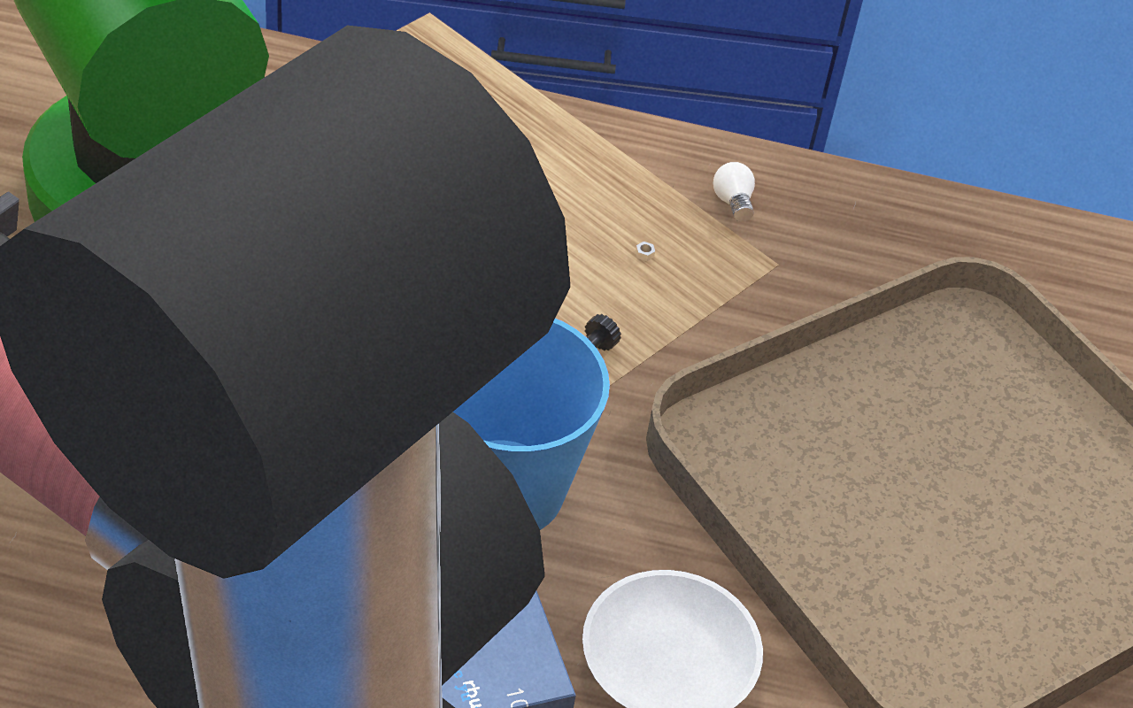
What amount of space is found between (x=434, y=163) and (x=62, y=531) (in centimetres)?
52.3

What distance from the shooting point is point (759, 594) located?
0.939 m

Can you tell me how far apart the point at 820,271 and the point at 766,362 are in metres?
0.084

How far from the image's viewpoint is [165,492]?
0.470 m

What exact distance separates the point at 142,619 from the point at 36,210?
0.482 m

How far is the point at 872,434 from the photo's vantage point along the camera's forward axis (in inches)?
39.91

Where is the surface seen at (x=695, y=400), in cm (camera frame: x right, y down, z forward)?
(6.7, 2.4, 101.7)

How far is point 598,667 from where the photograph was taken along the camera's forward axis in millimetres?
889

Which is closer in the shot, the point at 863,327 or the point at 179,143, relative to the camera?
the point at 179,143

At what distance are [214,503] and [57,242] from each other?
0.071 metres

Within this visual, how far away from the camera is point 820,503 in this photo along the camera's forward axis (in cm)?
97.9

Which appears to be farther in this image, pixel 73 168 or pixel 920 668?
pixel 73 168

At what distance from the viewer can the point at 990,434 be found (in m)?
1.022

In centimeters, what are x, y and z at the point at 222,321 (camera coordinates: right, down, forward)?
(-7.5, -0.7, 42.4)

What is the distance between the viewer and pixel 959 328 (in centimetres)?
107.2

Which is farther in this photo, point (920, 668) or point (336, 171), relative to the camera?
point (920, 668)

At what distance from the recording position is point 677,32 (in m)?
2.280
